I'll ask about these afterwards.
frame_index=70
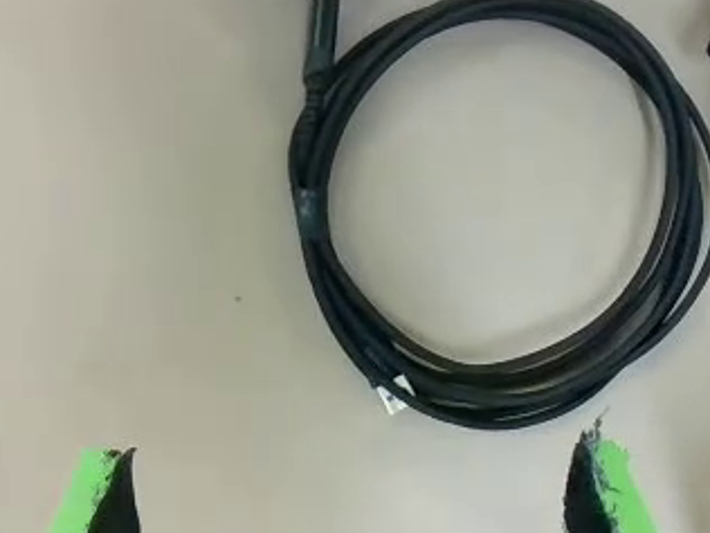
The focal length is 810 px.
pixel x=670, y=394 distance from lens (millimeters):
315
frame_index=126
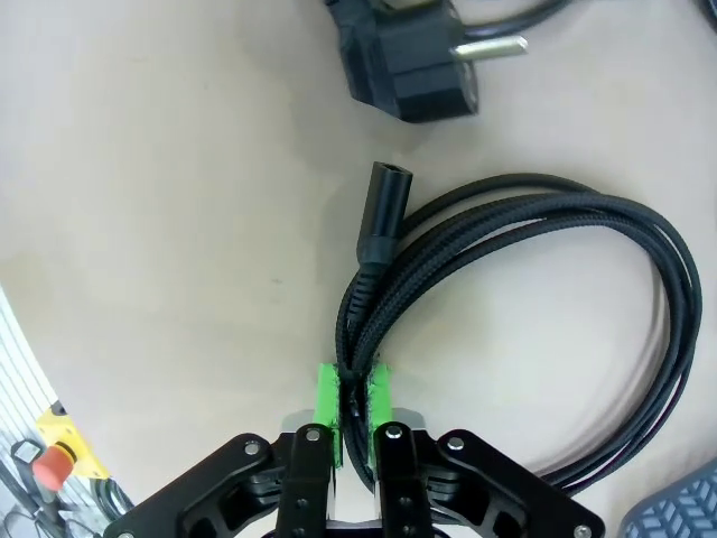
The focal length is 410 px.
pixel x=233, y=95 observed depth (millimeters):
129
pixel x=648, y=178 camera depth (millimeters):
131
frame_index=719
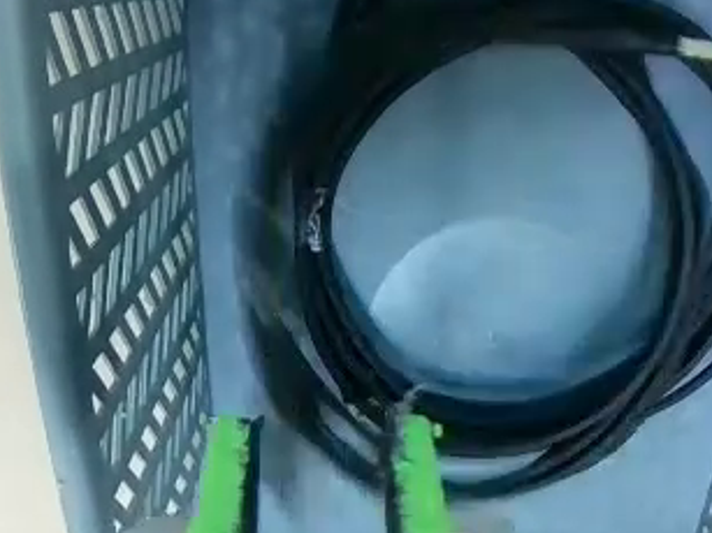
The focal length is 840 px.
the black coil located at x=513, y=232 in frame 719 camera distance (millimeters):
276
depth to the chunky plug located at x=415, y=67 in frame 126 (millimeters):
99
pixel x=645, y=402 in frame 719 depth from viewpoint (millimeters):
285
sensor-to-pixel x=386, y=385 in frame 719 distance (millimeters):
290
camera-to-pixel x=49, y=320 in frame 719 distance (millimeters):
151
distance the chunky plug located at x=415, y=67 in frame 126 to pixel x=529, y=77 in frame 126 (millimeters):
53
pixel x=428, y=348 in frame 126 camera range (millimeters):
157
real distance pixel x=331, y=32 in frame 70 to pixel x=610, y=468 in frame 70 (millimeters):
210
